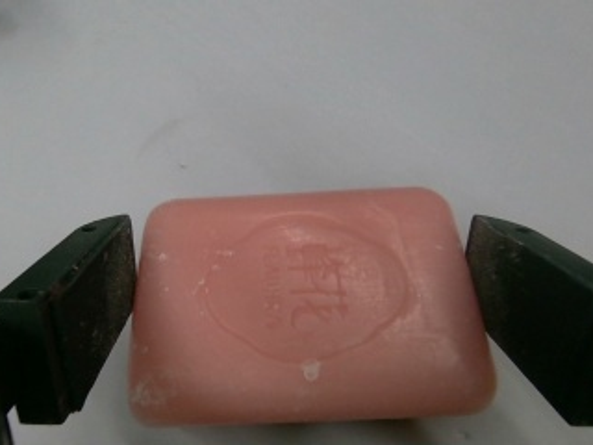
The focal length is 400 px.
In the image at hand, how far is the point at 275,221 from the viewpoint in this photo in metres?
0.086

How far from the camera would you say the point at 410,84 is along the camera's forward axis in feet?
0.519

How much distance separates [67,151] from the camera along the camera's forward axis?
140 millimetres

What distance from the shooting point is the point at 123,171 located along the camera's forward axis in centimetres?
13.6

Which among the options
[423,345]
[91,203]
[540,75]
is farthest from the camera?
[540,75]

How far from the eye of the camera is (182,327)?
0.074 m

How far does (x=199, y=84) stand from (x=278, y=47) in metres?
0.038

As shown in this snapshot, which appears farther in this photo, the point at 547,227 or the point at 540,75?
the point at 540,75

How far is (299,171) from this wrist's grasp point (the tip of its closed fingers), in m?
0.035

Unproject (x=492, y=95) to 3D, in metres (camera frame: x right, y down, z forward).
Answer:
(0.073, -0.048, 0.156)

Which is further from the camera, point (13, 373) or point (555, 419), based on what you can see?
point (555, 419)

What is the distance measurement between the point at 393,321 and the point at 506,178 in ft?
0.260

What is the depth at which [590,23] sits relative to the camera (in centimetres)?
17.6

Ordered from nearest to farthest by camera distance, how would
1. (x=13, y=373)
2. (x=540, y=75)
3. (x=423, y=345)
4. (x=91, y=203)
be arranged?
(x=13, y=373)
(x=423, y=345)
(x=91, y=203)
(x=540, y=75)

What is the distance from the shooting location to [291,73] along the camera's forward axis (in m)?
0.160

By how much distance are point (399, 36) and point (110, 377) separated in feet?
0.538

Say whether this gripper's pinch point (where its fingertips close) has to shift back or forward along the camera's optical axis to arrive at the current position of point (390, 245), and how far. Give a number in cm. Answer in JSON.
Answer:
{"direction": "back", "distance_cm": 1.8}

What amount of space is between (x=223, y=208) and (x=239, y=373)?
3.4 centimetres

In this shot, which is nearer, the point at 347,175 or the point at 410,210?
the point at 410,210

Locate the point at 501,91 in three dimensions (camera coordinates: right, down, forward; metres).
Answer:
(0.077, -0.049, 0.157)

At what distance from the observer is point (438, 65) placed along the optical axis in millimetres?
163

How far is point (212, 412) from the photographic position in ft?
0.249

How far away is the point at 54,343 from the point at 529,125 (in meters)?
0.159

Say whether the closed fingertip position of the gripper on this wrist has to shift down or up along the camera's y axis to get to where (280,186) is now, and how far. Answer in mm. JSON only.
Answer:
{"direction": "up", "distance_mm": 19}

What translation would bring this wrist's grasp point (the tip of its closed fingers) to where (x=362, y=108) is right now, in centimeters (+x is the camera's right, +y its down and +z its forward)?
(2.4, -4.9, 3.9)

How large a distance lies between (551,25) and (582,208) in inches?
3.52

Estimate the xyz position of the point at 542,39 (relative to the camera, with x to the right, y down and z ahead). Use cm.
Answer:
(9.9, -7.4, 17.1)
